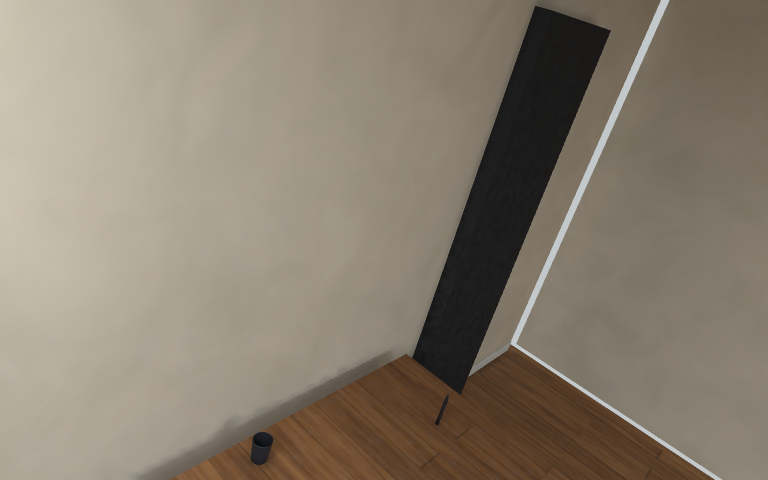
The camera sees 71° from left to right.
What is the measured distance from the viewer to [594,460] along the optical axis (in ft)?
11.335

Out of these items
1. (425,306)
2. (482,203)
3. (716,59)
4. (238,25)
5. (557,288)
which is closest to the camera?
(238,25)

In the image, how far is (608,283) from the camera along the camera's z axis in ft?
12.696

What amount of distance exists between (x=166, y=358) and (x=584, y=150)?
2834 millimetres

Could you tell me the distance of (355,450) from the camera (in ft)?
6.636

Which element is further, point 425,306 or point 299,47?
point 425,306

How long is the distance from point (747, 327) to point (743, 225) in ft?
2.097

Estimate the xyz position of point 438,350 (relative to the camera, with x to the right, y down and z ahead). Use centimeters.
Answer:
(30.2, 61.2, 300.3)

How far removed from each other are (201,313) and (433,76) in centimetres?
112.4

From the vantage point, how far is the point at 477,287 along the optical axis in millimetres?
2991

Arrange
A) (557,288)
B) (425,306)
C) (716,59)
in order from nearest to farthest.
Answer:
(425,306), (716,59), (557,288)

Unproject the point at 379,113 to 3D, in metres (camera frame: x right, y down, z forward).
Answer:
(-0.015, -0.422, 1.809)

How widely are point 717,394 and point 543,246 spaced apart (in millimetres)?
1454

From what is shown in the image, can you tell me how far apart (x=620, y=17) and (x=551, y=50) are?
882 mm

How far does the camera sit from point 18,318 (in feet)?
4.001

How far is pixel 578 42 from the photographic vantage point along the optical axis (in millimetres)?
2483

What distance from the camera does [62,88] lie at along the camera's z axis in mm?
1065

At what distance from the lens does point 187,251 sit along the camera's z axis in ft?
4.871

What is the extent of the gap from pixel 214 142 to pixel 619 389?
3606mm

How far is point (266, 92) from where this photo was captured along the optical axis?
1.430 m

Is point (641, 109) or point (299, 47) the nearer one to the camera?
point (299, 47)

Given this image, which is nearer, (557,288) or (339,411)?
(339,411)

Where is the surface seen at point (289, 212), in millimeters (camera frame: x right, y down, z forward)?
(-298, -87, 1712)
